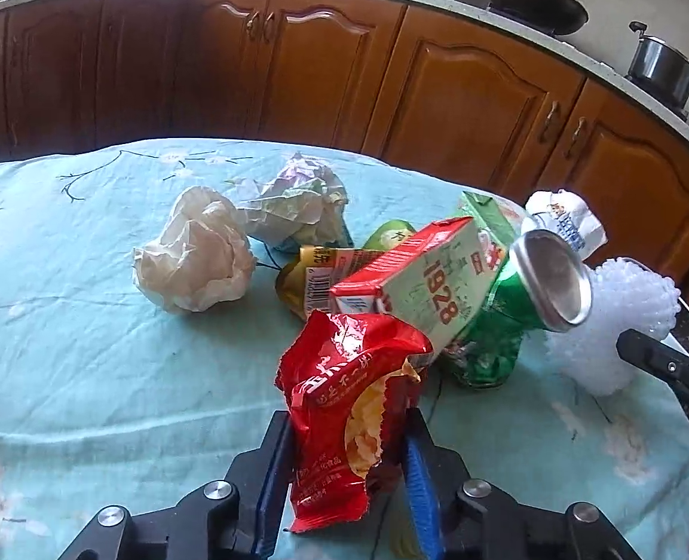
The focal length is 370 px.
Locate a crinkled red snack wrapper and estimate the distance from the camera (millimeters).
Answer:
(351, 414), 104 millimeters

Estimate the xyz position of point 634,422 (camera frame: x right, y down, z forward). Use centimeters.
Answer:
(21.8, 9.8, 19.7)

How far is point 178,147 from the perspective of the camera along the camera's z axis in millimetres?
335

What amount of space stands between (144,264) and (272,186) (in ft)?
0.279

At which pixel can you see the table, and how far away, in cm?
[73,384], 13.3 cm

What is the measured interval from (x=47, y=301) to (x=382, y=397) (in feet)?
0.634

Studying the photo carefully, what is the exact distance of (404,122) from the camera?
88.7 cm

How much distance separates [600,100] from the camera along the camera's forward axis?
1.944 ft

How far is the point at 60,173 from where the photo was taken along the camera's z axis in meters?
0.265

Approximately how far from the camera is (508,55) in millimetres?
664

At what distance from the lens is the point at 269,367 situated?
0.170m

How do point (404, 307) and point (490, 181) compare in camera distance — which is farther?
point (490, 181)

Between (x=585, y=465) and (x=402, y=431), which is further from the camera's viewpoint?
(x=585, y=465)

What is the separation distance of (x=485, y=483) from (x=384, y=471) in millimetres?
40

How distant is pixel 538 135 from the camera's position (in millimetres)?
717

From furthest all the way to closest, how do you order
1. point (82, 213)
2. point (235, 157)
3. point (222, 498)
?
point (235, 157), point (82, 213), point (222, 498)

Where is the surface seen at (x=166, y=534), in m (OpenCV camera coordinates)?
(-0.040, 0.054, 0.059)

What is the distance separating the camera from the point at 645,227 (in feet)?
2.115

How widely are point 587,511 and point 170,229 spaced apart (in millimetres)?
194
